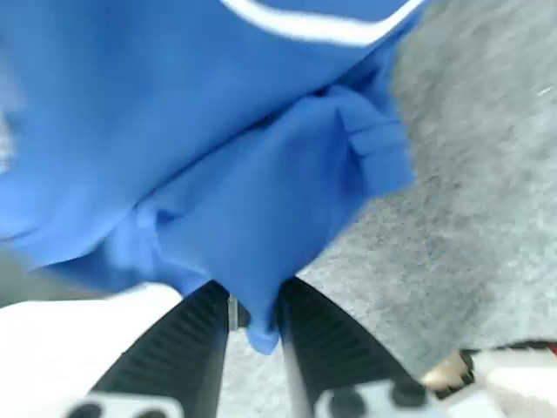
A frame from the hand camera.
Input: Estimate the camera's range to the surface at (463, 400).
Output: 8.3 in.
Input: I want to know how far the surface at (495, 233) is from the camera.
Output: I'd estimate 7.3 in.
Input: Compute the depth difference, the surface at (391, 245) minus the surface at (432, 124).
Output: The gap is 1.2 in.
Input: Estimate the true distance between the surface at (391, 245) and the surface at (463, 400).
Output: About 4.0 in apart.
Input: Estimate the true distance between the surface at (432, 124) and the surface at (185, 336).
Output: Somewhere around 4.6 in.
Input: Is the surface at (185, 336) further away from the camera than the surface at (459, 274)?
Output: no
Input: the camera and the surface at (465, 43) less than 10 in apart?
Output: yes
